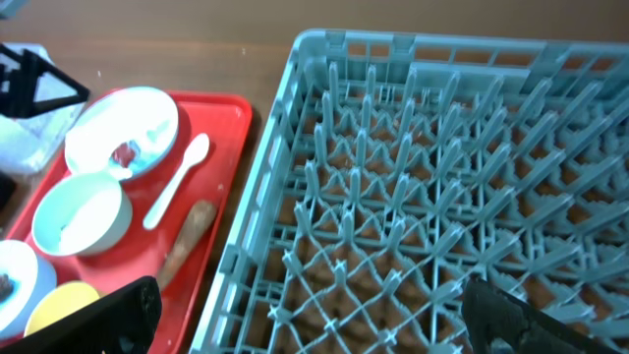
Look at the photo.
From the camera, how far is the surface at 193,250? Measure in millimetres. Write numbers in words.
Four hundred twelve millimetres.
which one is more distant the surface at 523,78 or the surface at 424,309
The surface at 523,78.
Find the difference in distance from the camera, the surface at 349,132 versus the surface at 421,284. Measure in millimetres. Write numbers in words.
One hundred sixteen millimetres.
